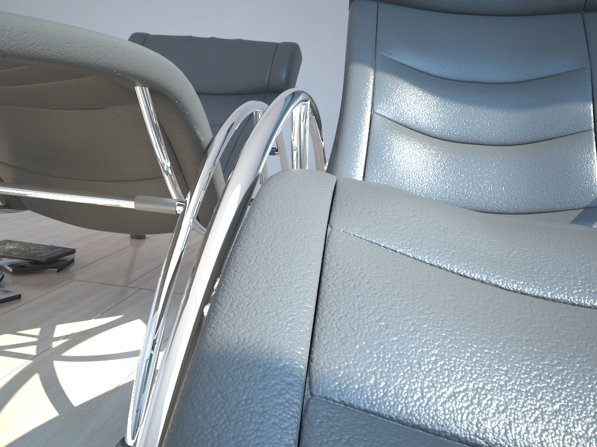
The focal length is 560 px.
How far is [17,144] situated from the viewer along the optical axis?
128 centimetres

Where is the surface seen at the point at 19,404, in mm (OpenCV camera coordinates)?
(-565, 367, 1126)

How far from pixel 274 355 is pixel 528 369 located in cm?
17

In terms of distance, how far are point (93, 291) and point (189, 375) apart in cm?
166

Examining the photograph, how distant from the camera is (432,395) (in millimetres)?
336

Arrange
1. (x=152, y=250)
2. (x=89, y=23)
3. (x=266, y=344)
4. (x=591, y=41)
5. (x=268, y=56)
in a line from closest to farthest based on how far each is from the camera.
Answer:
(x=266, y=344) → (x=591, y=41) → (x=268, y=56) → (x=152, y=250) → (x=89, y=23)

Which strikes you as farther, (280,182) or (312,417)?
(280,182)

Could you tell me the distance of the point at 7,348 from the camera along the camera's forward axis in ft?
4.53

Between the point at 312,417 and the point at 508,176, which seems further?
the point at 508,176

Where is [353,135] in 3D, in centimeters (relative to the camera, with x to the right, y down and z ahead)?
(13, -21, 132)

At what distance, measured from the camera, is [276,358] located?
1.10ft

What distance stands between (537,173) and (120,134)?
943 mm

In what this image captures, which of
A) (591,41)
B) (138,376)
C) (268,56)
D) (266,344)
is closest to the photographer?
(266,344)

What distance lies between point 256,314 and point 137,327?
1320 millimetres

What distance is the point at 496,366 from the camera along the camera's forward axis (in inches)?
14.1

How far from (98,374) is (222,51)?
1.48m

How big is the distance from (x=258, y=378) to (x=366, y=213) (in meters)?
0.23

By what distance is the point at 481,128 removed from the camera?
4.48 ft

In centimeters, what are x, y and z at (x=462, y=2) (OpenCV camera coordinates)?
(46, -62, 156)

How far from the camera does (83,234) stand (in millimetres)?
2712

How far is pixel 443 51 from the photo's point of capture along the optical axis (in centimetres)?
149

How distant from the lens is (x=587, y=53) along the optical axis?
142 centimetres

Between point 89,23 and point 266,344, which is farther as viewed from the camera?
point 89,23
